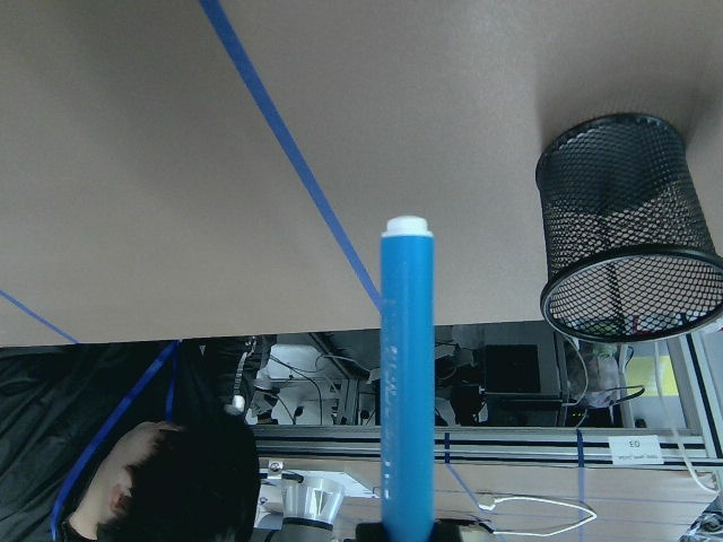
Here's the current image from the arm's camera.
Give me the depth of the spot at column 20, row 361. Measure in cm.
79.1 cm.
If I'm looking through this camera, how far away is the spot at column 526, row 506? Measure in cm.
124.6 cm.
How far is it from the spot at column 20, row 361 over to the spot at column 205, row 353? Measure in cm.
35.3 cm.
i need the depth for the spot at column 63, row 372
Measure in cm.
82.6 cm.
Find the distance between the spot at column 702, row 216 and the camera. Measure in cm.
26.3 cm.
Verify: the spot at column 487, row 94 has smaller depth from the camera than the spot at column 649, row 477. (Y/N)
Y.
